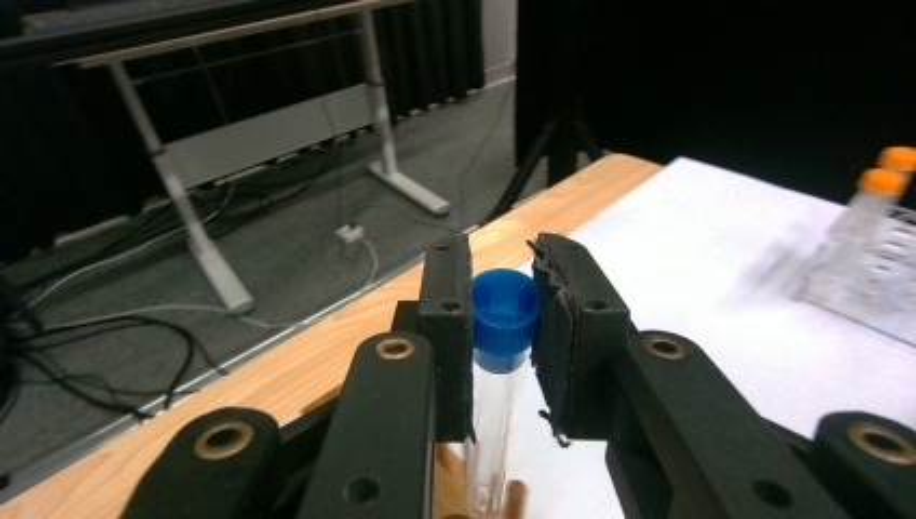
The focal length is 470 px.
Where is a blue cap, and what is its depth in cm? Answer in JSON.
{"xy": [504, 290], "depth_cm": 9.6}
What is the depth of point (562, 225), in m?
0.549
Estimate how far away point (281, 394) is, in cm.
38.3
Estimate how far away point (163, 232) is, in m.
1.739
